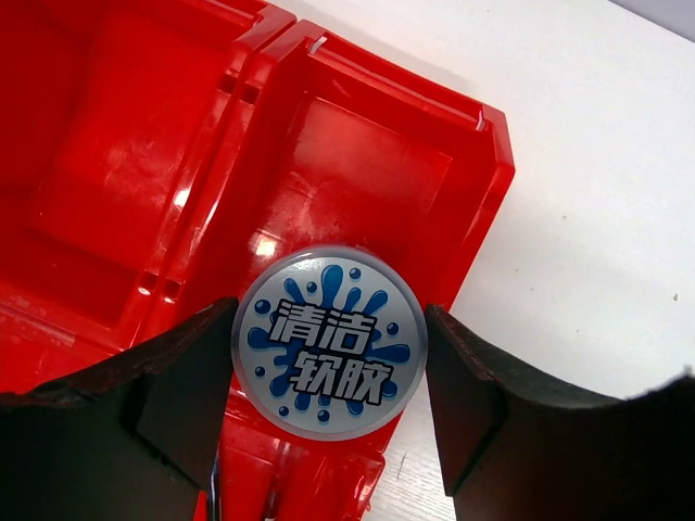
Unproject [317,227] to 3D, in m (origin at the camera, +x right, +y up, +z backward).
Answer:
(-0.018, 0.022, -0.255)

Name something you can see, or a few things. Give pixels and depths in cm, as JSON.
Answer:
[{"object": "round blue-lidded tub", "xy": [328, 359], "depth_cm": 13.6}, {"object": "red tray", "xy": [358, 142], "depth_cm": 25.1}]

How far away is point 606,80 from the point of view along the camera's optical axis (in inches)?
10.18

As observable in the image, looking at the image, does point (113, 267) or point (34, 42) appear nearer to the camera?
point (34, 42)

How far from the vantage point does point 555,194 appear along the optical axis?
26.3 cm

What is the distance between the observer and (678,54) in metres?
0.259

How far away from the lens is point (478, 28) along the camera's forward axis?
0.253 metres

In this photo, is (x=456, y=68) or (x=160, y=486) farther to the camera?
(x=456, y=68)

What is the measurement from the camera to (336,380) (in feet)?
0.448

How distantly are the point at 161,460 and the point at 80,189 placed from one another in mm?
217

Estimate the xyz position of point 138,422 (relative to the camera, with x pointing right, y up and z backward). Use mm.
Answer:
(-39, -29, -78)

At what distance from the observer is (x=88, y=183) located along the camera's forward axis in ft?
0.815

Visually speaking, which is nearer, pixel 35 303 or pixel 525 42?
pixel 35 303

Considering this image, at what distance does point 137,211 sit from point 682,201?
337mm

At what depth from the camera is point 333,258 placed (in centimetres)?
13.5

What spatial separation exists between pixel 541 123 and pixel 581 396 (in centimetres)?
23.3

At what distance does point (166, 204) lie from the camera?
6.97 inches

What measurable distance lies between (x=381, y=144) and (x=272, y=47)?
9.2cm
